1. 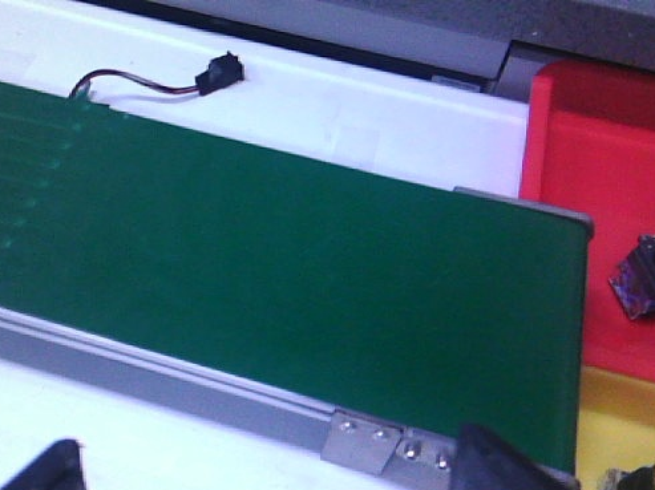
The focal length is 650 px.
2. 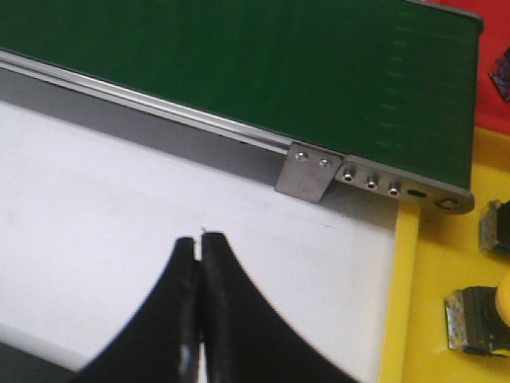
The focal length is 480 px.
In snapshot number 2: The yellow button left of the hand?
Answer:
Nope
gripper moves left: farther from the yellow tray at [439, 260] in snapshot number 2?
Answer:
Yep
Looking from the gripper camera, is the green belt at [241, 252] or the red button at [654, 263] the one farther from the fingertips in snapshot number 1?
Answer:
The red button
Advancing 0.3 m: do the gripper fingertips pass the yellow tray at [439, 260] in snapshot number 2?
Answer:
Yep
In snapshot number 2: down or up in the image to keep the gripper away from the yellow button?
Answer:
Up
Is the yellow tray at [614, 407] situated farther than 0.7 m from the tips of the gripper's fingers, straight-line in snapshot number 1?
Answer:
Nope
